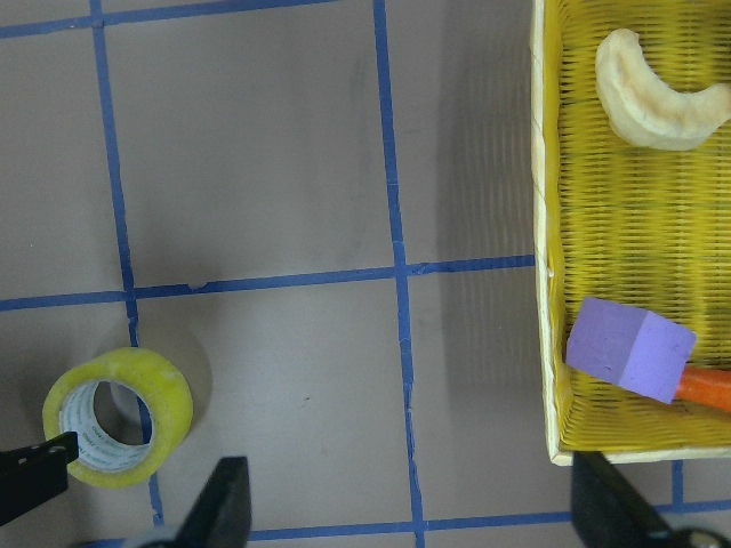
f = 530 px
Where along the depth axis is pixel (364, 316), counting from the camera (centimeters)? 47.3 cm.
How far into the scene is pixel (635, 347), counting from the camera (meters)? 0.378 m.
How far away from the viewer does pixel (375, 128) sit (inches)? 17.9 in.
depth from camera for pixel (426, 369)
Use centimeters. 47.6 cm.
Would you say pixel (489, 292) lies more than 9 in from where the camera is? Yes.
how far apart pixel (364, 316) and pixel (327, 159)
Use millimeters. 142 mm.
